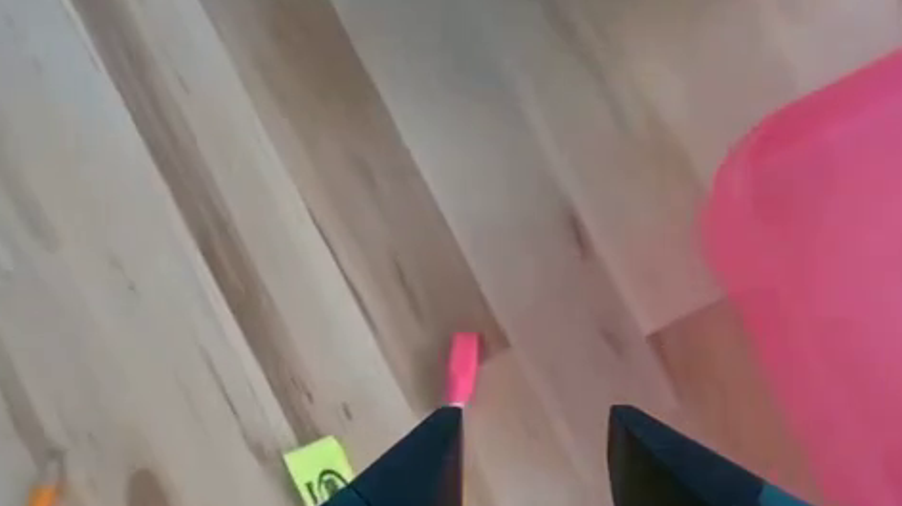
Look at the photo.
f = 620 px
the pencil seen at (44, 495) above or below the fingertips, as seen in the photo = below
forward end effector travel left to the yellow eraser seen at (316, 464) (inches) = 4.0
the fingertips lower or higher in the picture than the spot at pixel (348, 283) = lower
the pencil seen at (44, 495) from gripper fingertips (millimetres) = 229
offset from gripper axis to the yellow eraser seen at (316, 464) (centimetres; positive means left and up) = 7.2, -7.4
